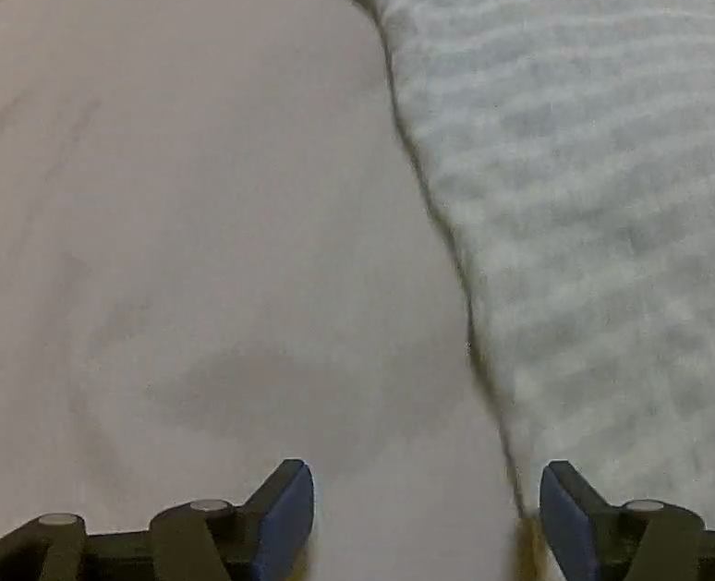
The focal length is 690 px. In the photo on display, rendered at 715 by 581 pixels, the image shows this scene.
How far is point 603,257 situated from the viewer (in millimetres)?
211

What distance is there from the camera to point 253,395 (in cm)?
19.5

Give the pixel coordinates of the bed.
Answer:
[26,183]

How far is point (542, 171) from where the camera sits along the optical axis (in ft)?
0.735

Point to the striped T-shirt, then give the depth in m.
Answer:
(672, 107), 0.243 m

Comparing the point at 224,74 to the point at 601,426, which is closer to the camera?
the point at 601,426

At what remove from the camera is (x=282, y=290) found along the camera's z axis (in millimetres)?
209

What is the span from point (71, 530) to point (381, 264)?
0.450ft

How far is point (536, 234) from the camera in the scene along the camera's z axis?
0.697 feet

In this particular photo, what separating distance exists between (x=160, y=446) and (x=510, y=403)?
10.0 cm

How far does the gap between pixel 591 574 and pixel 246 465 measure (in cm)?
11.1

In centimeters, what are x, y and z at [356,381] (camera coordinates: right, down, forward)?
(-0.1, 2.6, 19.7)

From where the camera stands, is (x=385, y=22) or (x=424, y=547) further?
(x=385, y=22)

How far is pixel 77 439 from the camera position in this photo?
7.43 inches

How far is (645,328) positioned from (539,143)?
7.3cm

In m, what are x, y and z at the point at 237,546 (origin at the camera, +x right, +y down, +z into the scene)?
(-0.019, 0.039, 0.102)

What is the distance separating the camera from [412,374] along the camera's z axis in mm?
199

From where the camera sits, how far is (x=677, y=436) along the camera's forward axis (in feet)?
0.618
